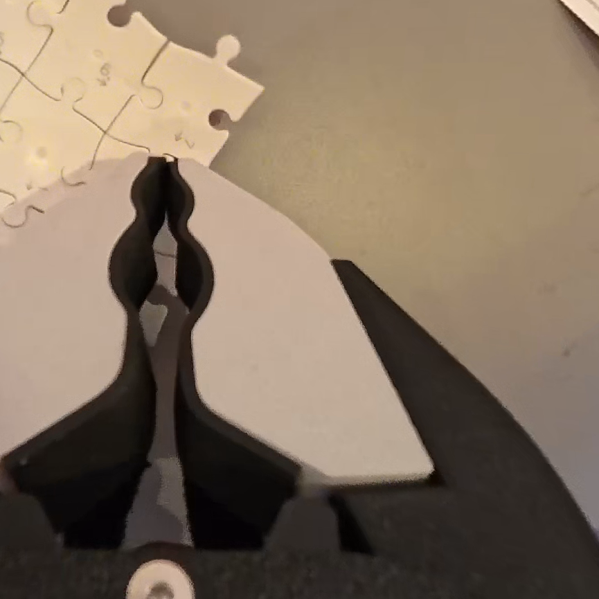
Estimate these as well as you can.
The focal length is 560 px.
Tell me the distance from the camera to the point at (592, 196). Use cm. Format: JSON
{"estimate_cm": 18.7}
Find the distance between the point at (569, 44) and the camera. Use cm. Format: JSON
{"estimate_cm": 17.6}
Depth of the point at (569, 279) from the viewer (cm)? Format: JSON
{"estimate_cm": 18.9}
